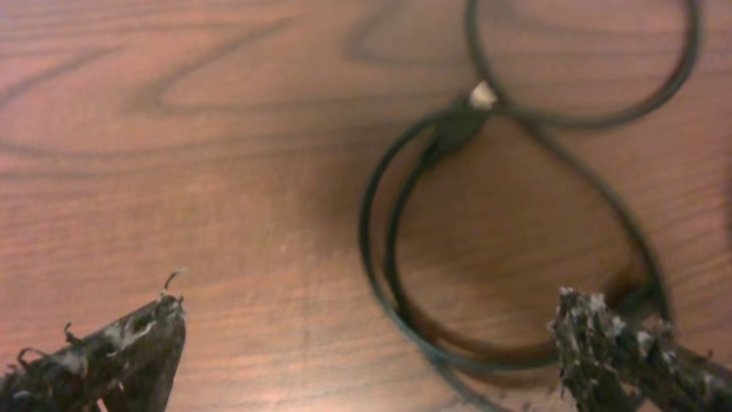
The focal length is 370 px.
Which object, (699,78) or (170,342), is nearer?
(170,342)

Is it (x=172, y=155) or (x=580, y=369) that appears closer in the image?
(x=580, y=369)

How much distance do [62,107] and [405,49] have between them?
0.224 m

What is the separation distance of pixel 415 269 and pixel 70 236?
0.203 meters

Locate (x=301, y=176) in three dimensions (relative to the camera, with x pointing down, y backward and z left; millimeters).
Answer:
(-16, -219, 36)

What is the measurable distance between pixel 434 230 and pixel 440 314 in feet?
0.148

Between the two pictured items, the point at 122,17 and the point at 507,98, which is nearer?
the point at 507,98

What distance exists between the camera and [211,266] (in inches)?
8.25

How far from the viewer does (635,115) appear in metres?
0.218

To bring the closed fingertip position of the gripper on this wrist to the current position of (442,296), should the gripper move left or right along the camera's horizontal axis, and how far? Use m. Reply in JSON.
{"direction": "right", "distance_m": 0.043}

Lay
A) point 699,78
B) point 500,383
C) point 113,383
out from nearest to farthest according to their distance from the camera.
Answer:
point 113,383 < point 500,383 < point 699,78

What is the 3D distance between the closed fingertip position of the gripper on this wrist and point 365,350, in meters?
0.109

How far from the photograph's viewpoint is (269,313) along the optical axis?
0.663ft

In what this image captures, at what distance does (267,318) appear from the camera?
0.201 m

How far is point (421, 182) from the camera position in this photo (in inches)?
8.45

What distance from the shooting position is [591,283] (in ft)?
0.647

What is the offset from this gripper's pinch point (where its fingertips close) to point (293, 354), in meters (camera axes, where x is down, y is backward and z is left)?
(0.045, -0.102, 0.037)

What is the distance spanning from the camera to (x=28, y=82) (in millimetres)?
243

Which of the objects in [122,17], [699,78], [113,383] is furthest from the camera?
[122,17]

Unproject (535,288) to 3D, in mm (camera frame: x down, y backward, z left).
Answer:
(45, -198, -93)

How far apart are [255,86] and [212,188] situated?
0.070 m

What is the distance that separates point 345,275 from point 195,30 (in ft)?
0.625

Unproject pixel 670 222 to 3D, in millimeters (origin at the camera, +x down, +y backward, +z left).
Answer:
(10, -203, -170)

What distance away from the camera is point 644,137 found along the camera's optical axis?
0.214m

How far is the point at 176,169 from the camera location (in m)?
0.224

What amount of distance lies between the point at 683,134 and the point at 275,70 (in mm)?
248

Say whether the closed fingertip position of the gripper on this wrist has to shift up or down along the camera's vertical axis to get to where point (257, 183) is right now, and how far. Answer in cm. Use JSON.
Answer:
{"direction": "up", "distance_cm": 4.7}
